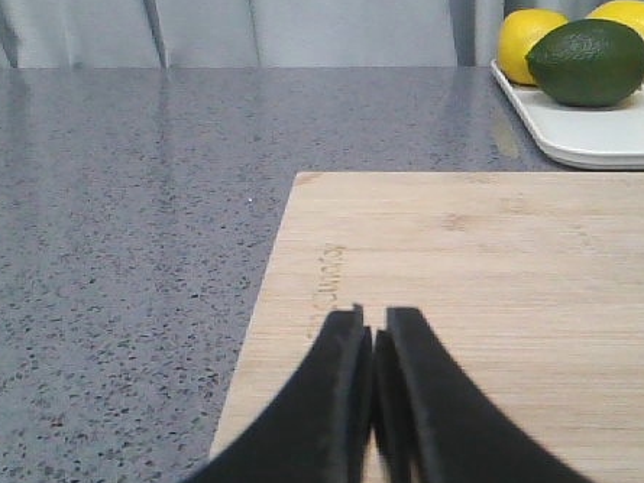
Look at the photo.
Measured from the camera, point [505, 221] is 0.32 m away.
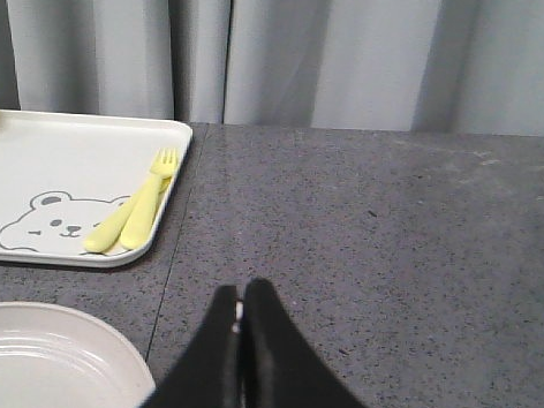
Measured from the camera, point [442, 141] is 0.67 m away.
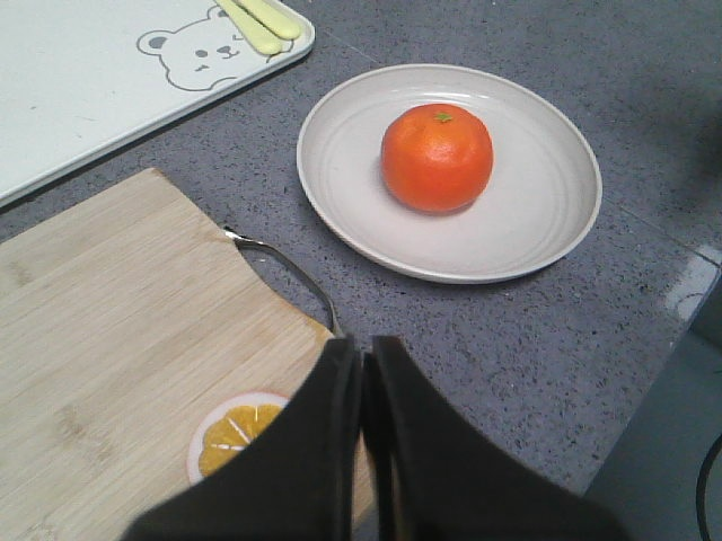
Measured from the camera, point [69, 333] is 0.28 m away.
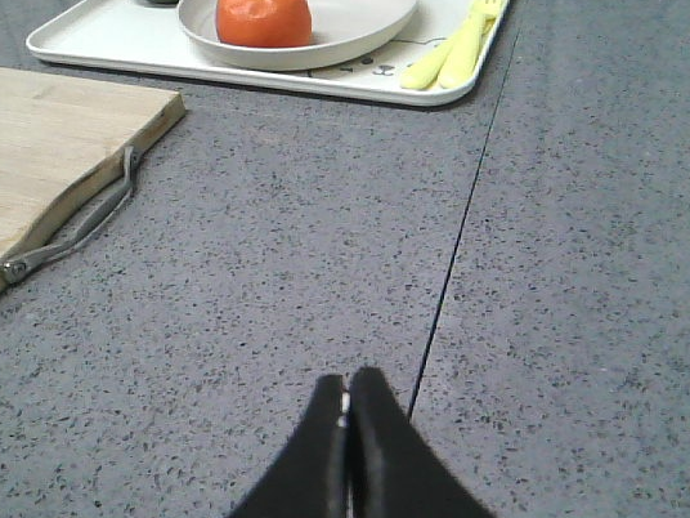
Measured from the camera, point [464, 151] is 0.39 m away.
